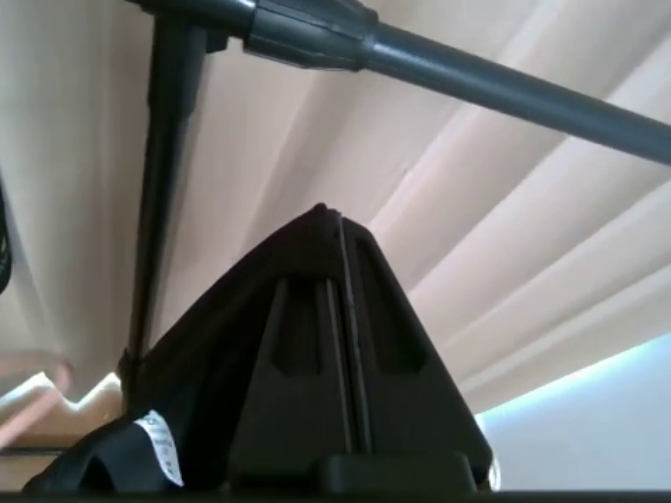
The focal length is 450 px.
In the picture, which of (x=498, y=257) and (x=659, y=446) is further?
(x=659, y=446)

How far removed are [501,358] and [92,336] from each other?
0.919 meters

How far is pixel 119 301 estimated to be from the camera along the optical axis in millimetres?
873

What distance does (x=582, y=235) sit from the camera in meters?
0.701

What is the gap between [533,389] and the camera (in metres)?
1.273

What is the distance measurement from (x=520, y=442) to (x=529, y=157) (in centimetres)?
100.5

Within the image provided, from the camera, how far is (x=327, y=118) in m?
0.541

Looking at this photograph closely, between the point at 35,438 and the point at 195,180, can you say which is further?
the point at 35,438

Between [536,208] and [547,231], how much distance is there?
0.216 ft

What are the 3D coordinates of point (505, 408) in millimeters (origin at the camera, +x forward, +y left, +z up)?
(1351, -491, -457)

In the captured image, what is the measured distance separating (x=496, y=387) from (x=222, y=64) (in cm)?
113.8

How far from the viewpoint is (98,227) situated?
2.168 feet

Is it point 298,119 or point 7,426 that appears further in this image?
point 7,426

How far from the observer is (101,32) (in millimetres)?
426

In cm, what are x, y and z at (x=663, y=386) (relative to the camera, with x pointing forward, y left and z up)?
(99.9, -68.5, -28.3)

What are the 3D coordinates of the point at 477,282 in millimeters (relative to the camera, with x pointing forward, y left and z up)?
(794, -241, -54)

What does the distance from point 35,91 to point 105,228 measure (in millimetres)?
277

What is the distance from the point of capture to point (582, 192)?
618 mm

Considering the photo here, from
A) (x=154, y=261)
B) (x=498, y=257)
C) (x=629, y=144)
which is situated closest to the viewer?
(x=629, y=144)

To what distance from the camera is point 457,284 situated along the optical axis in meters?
0.795

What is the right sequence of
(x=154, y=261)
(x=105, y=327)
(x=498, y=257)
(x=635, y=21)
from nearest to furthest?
1. (x=154, y=261)
2. (x=635, y=21)
3. (x=498, y=257)
4. (x=105, y=327)

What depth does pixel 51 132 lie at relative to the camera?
0.479 meters

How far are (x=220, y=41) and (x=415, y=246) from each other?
543 mm
